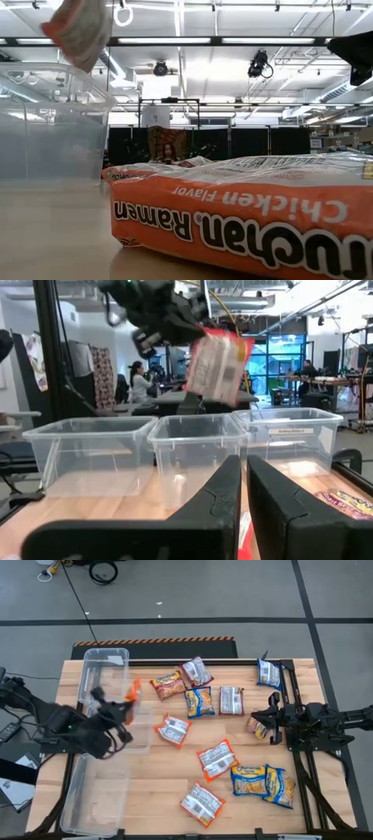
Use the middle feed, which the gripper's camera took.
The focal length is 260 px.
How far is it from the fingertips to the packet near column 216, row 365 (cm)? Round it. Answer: 39 centimetres
